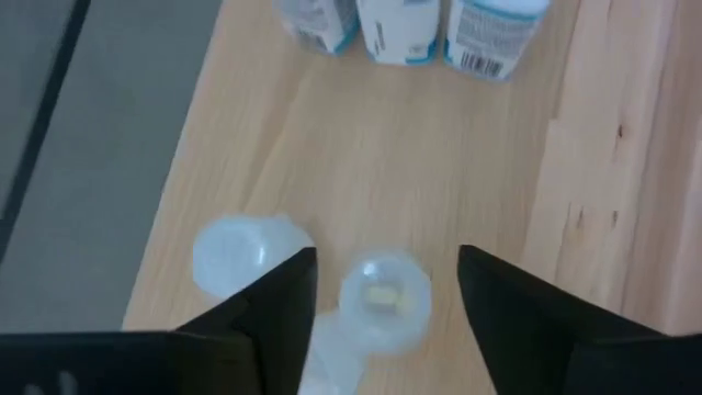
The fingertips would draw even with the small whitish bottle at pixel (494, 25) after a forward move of 5.8 centimeters.
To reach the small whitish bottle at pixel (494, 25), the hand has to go right.
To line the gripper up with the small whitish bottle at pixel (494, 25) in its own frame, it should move 4.5 centimeters right and 7.3 centimeters up.
